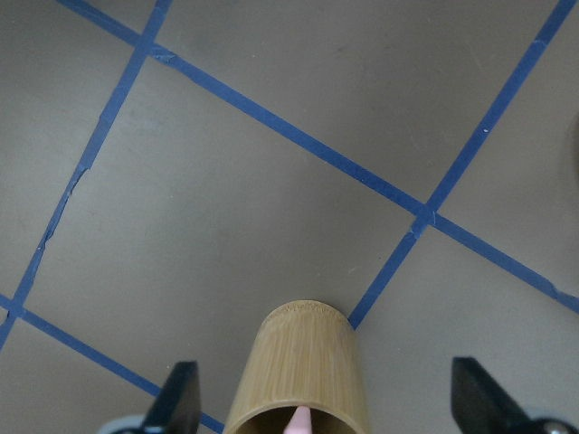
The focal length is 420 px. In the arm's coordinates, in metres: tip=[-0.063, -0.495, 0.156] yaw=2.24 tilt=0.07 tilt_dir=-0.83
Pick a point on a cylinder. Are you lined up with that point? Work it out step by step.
Cylinder: pixel (298, 361)
Spot straight below the gripper: (322, 268)
Gap right in the picture ≈ -0.014 m
Gap up in the picture ≈ -0.032 m
Picture right, in the arm's axes = (cos(yaw), sin(yaw)) = (cos(2.24), sin(2.24)) = (-0.620, 0.784)
Picture up, in the arm's axes = (-sin(yaw), cos(yaw)) = (-0.784, -0.620)
Move = gap right * picture right + gap up * picture up = -0.014 * (-0.620, 0.784) + (-0.032) * (-0.784, -0.620) = (0.034, 0.009) m
New position = tip + move = (-0.063, -0.495) + (0.034, 0.009) = (-0.029, -0.486) m
Distance to move = sqrt(0.034^2 + 0.009^2) = 0.035 m
Lined up (within 0.02 m)? 0.035 >= 0.02, so no
